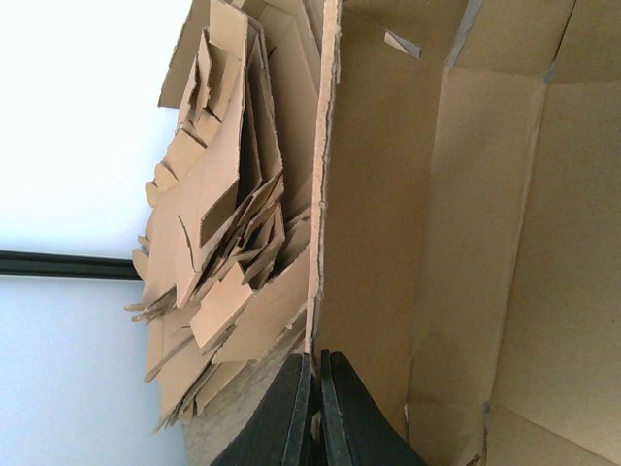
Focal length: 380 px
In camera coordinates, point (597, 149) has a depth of 7 inches.
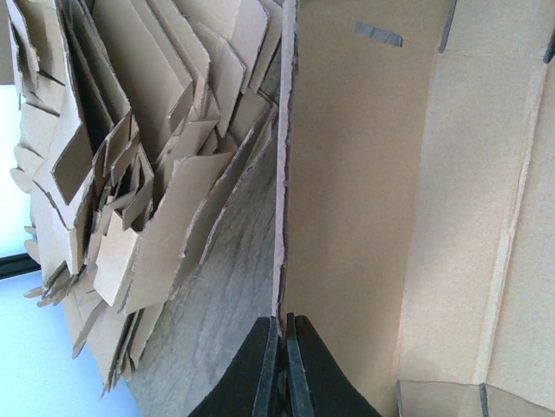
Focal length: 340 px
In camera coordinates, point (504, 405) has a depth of 7 inches.
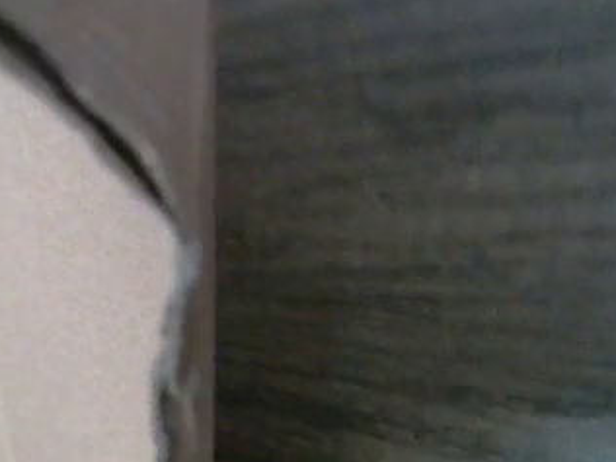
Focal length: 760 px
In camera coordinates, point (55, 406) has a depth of 7 inches.
